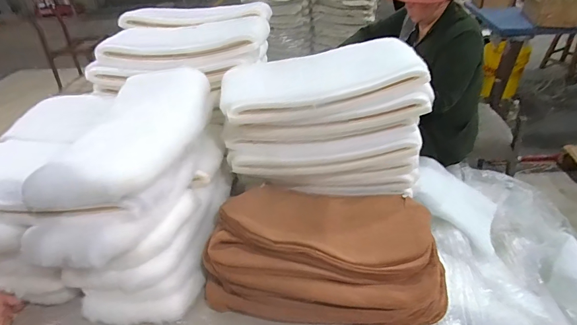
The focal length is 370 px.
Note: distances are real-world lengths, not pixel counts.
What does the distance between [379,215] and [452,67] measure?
2.959ft

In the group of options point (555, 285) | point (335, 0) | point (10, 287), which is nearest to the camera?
point (10, 287)

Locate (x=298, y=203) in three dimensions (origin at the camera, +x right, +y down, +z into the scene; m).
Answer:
(0.026, 0.103, 0.940)

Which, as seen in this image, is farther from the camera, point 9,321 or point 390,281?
point 9,321

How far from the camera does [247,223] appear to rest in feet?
2.812

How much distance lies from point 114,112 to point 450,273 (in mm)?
1021

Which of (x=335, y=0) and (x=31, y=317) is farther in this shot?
(x=335, y=0)

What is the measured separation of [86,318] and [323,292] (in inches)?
19.18

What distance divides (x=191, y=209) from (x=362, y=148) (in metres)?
0.414

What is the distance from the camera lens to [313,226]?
840mm

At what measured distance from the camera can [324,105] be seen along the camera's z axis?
836 millimetres

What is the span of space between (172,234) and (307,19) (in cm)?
215.5

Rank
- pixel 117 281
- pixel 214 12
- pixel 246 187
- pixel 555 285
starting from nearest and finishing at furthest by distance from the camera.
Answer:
pixel 117 281, pixel 246 187, pixel 214 12, pixel 555 285

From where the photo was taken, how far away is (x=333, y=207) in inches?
35.48

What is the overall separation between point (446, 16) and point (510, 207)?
2.711 feet

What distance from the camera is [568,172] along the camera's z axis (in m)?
2.045

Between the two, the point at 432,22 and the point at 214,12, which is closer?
the point at 214,12

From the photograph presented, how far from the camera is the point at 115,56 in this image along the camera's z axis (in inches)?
40.44

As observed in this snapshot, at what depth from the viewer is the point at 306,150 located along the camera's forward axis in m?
0.899

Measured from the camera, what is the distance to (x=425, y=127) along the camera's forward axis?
156.0 cm

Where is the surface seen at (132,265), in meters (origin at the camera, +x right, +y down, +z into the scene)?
(-0.285, 0.189, 0.673)

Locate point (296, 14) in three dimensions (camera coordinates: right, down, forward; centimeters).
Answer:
(5.6, -101.0, 251.3)

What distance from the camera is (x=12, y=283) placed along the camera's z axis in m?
0.761
